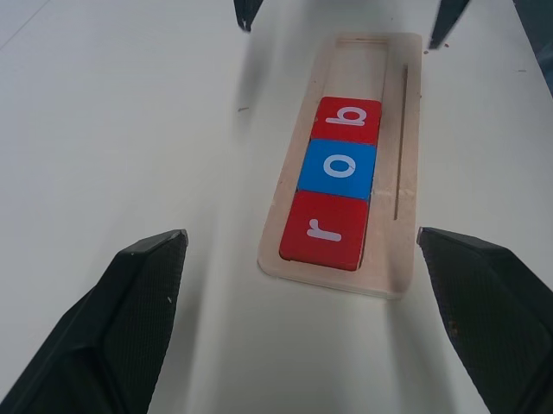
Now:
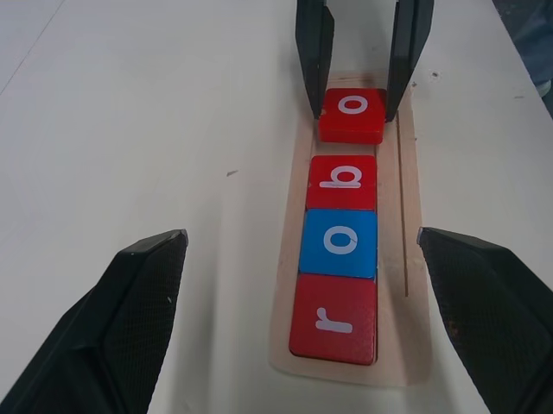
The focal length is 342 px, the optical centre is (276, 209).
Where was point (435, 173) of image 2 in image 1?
[434, 126]
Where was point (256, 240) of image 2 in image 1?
[259, 166]
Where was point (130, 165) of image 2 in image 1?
[146, 95]
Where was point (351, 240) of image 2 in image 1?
[349, 166]
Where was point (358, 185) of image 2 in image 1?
[362, 123]
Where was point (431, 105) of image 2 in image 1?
[439, 70]
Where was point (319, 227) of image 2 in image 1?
[320, 154]
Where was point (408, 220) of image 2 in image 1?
[405, 159]
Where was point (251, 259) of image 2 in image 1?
[252, 181]
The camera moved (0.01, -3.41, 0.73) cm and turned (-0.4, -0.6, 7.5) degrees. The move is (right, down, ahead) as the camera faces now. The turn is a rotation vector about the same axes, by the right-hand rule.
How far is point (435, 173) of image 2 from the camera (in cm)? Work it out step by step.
Same point in image 1: (434, 126)
Lens distortion: small
Without the rotation = (434, 126) rotated by (0.4, 0.6, -7.5) degrees = (426, 103)
Disparity in y = 103 - 173 = -70 px
Pixels from centre = 103 - 209 = -106 px
Depth = (focal length × move down - pixels from centre × move ahead) / disparity = (342 × (-3.41) - (-106) × 0.73) / (-70) = (-1166.22 - (-77.38)) / (-70) = -1088.84 / (-70) = 15.6 cm
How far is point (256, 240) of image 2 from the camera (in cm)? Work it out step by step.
Same point in image 1: (259, 166)
Lens distortion: small
Without the rotation = (259, 166) rotated by (0.4, 0.6, -7.5) degrees = (257, 166)
Disparity in y = 166 - 240 = -74 px
Pixels from centre = 166 - 209 = -43 px
Depth = (focal length × move down - pixels from centre × move ahead) / disparity = (342 × (-3.41) - (-43) × 0.73) / (-74) = (-1166.22 - (-31.39)) / (-74) = -1134.83 / (-74) = 15.3 cm
